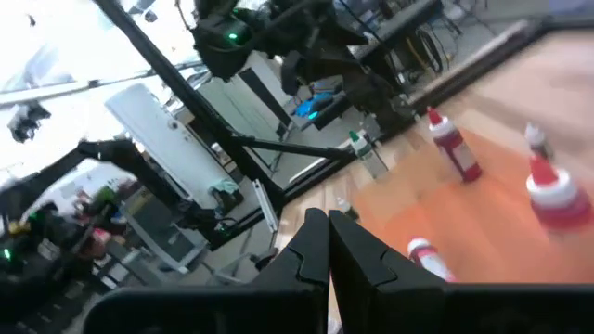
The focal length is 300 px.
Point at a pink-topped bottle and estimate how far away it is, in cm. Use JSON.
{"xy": [448, 139], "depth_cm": 38.9}
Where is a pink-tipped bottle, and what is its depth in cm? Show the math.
Position in the image: (560, 199)
Edges: (537, 156), (574, 229)
Apparent size = √((574 - 537)² + (229 - 156)²) = 82 px
Real size ≈ 5.9 cm
Distance from the camera = focal length · real size / apparent size = 300 · 5.9 / 82 = 21.6 cm
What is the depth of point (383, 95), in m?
0.708
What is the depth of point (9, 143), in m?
3.951
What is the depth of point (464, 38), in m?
3.362
